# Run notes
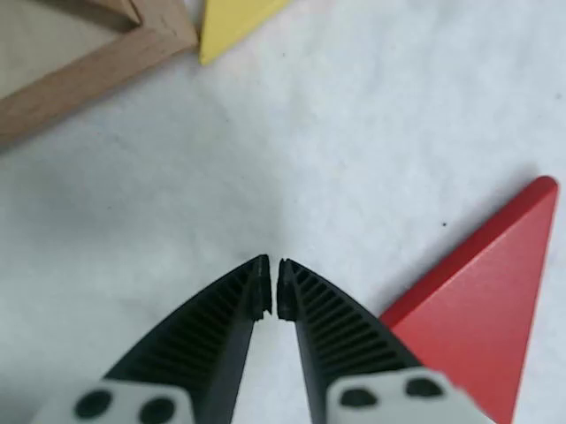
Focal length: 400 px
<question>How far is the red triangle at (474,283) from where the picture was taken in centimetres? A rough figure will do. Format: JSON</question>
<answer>{"answer_cm": 13}</answer>
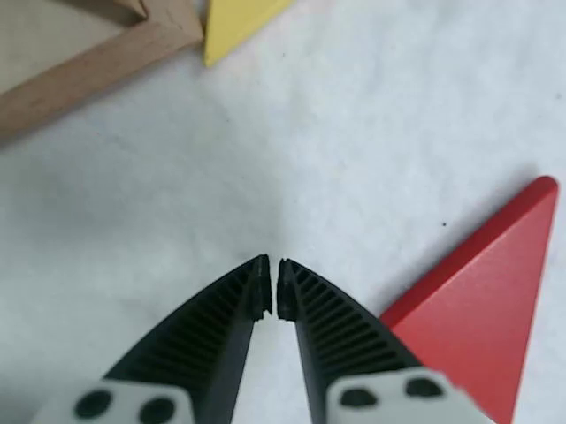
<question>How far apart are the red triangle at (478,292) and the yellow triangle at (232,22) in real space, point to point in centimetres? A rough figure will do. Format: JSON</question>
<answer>{"answer_cm": 11}</answer>
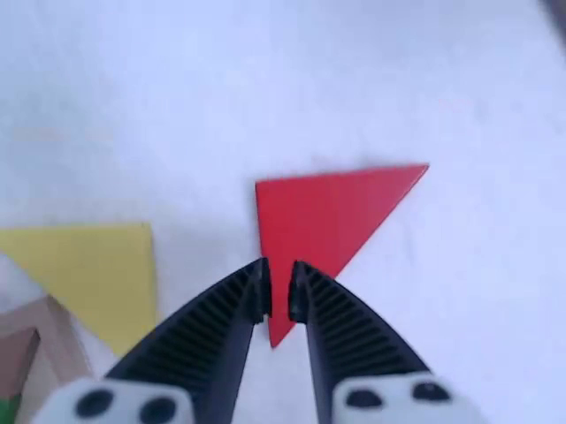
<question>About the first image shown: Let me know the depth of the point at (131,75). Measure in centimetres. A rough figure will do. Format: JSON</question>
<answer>{"answer_cm": 11}</answer>
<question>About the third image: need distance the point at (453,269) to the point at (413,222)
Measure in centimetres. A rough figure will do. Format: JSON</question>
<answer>{"answer_cm": 3}</answer>
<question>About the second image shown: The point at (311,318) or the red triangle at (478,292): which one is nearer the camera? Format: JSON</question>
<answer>{"answer": "point at (311,318)"}</answer>
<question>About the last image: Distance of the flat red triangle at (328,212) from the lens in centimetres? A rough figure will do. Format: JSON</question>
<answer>{"answer_cm": 16}</answer>
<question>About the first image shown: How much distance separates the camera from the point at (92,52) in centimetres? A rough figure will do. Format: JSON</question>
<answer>{"answer_cm": 11}</answer>
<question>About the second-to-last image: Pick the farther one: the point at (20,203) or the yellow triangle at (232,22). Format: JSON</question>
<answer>{"answer": "point at (20,203)"}</answer>
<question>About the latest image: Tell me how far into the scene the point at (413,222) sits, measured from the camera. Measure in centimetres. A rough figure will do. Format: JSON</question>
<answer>{"answer_cm": 16}</answer>
